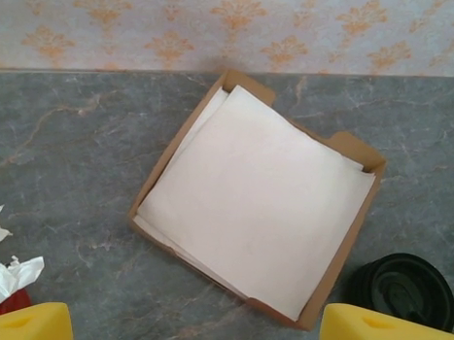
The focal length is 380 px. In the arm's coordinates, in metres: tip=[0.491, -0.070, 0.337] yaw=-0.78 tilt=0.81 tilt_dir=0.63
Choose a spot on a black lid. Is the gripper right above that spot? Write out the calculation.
Black lid: pixel (400, 290)
Going straight down, the gripper lands at: (149, 317)
Offset right in the image ≈ 0.253 m
Offset up in the image ≈ 0.022 m
Image right, in the arm's axes = (cos(yaw), sin(yaw)) = (cos(-0.78), sin(-0.78)) = (0.711, -0.703)
Image up, in the arm's axes = (-sin(yaw), cos(yaw)) = (0.703, 0.711)
Move = offset right · image right + offset up · image up = 0.253 · (0.711, -0.703) + 0.022 · (0.703, 0.711) = (0.195, -0.162) m
Target = tip + move = (0.491, -0.070) + (0.195, -0.162) = (0.686, -0.232) m
Distance to move = √(0.195² + (-0.162)²) = 0.254 m
Lined up (within 0.02 m)? 0.254 ≥ 0.02, so no
